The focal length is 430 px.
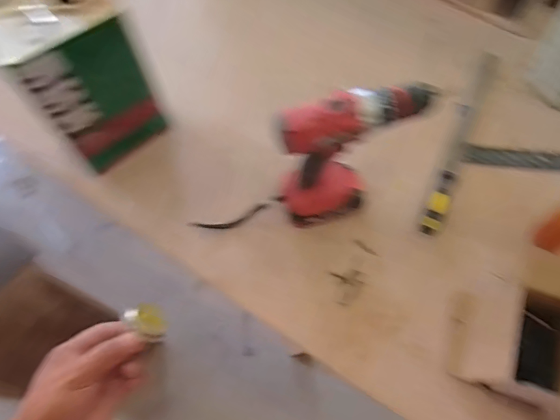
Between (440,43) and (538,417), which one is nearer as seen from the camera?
(538,417)

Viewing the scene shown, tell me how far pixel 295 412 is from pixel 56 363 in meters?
0.94

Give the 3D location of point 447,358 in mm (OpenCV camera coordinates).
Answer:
(221, 197, 538)

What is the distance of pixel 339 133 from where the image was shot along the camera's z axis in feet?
1.63

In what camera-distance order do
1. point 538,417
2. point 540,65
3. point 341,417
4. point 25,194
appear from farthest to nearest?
1. point 25,194
2. point 341,417
3. point 540,65
4. point 538,417

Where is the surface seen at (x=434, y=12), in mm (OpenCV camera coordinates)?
(272, -346, 754)

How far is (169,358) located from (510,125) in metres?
1.15

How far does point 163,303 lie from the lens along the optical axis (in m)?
1.38

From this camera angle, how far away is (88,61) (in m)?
0.57

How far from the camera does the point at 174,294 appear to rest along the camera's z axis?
4.503ft

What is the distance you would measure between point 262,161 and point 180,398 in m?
0.94

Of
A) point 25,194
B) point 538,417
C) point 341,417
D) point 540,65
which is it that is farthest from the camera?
point 25,194

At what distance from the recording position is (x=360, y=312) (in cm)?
58.9

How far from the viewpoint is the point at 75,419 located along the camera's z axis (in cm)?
38.9

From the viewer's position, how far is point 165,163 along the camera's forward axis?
709 millimetres

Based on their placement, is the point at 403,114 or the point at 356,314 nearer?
the point at 403,114

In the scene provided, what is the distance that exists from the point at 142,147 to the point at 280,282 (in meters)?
0.32

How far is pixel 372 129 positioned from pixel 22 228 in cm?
146.4

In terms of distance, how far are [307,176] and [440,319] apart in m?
0.27

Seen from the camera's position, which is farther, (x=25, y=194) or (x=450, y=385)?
(x=25, y=194)

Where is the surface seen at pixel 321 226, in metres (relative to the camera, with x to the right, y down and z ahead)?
(0.064, 0.027, 0.647)

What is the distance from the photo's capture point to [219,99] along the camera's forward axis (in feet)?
2.46

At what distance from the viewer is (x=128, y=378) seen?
424 millimetres
